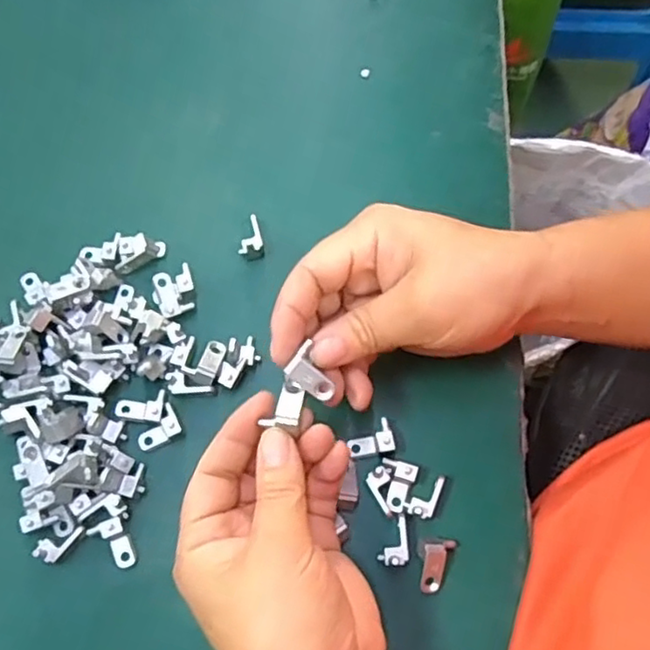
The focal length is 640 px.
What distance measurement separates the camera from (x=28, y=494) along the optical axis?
29.5 centimetres

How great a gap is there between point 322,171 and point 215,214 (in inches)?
2.62

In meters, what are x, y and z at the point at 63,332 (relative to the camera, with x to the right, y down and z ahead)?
(-0.135, 0.004, 0.323)

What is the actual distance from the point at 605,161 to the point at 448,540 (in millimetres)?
299

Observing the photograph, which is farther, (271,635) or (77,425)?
(77,425)

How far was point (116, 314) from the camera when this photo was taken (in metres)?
0.328

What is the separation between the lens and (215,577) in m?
0.232

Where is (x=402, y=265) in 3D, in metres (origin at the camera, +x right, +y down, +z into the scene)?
(0.032, -0.024, 0.270)

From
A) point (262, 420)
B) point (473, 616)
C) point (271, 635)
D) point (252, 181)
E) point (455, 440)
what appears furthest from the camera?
point (252, 181)

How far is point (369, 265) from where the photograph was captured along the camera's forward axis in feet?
0.901

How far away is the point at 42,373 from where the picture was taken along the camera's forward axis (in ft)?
1.045

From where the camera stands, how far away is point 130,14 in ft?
1.326

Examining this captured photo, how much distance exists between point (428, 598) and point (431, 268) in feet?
0.493

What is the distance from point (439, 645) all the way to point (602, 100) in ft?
3.759

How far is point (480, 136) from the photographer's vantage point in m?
0.377

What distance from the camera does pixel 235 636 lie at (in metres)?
0.219

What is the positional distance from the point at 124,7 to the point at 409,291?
0.281 meters

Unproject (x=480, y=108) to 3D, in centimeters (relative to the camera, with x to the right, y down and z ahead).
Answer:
(9.0, -12.5, 38.4)

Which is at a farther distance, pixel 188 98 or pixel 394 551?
pixel 188 98

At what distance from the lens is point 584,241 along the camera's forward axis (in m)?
0.284

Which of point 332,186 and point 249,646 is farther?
point 332,186

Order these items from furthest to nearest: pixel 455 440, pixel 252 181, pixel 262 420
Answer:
pixel 252 181 → pixel 455 440 → pixel 262 420

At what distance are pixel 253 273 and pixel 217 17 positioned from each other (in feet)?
0.574
